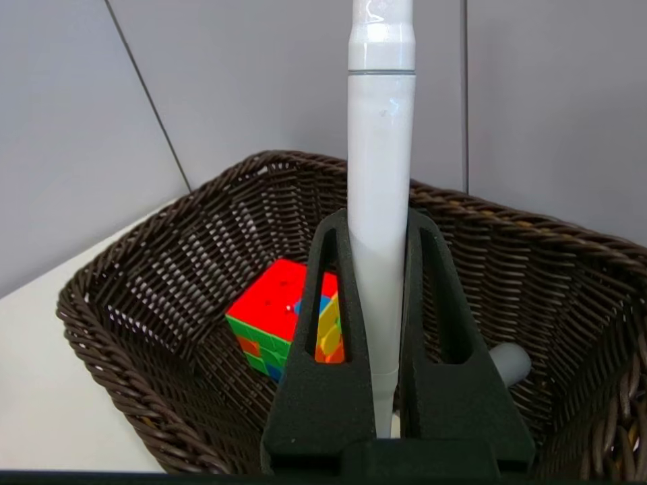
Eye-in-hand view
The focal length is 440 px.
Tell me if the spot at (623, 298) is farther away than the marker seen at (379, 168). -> yes
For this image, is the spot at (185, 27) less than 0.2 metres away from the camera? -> no
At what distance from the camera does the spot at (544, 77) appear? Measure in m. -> 0.193
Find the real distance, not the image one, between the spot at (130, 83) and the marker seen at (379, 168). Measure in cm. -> 47.8
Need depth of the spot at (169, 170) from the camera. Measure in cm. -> 55.6
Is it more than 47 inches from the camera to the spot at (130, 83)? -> no
